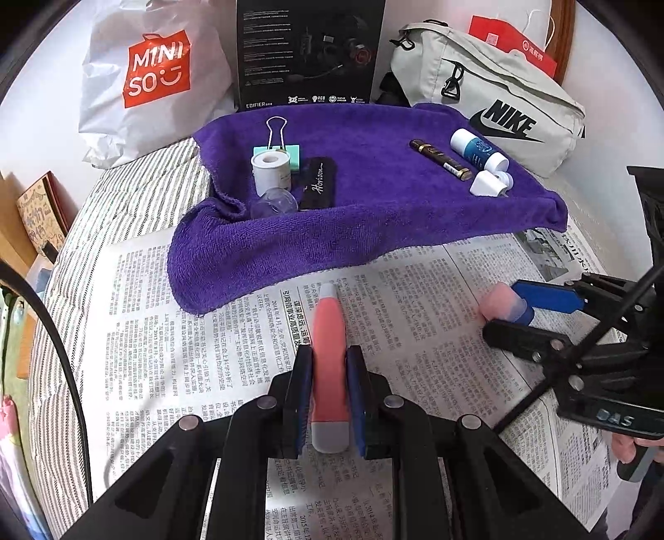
At what distance from the camera does pixel [324, 156] appear? [inches] Round it.
=> 8 inches
Camera distance of pixel [419, 381]? [inches] Round it.
=> 5 inches
What distance is pixel [176, 406] from the camera at? [inches] Round it.
=> 4 inches
I want to know how far pixel [254, 79] is from the camera. [inches] Round it.
=> 10 inches
